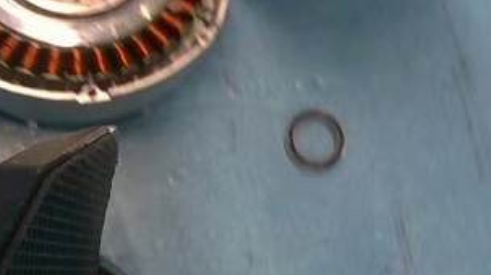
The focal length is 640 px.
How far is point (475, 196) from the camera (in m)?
0.229
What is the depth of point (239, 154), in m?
0.208
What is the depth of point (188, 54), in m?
0.176
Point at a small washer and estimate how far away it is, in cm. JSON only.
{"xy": [311, 115], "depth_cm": 21.8}
